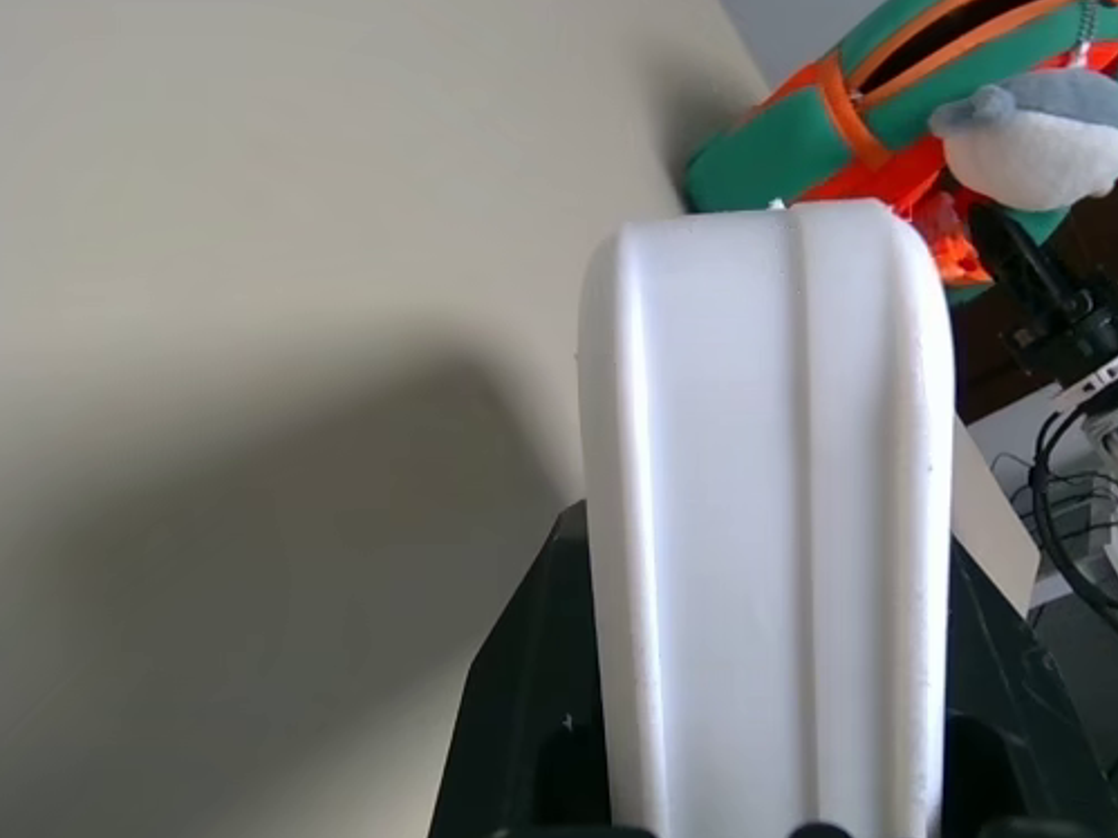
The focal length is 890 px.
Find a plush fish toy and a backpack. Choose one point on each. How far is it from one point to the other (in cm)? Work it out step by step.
Plush fish toy: at (1047, 137), depth ≈ 40.8 cm
Backpack: at (1013, 3), depth ≈ 45.7 cm
Offset across the image ≈ 8.9 cm
Depth offset = 45.7 − 40.8 = 4.9 cm
Distance = √(offset across the image² + depth offset²) = √(8.9² + 4.9²) = 10.2 cm
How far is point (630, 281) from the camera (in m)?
0.070
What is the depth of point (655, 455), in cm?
7.1
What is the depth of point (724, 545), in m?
0.072
